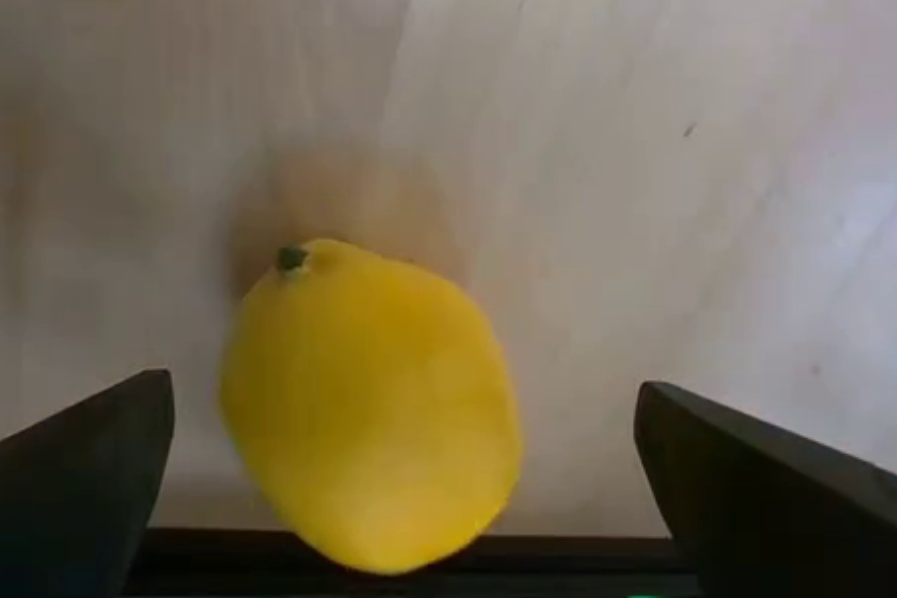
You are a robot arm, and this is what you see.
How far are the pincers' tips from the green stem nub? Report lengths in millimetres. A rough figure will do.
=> 33 mm
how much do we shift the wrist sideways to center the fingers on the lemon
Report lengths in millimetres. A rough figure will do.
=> 8 mm to the left
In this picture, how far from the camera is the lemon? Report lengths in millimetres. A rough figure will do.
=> 108 mm
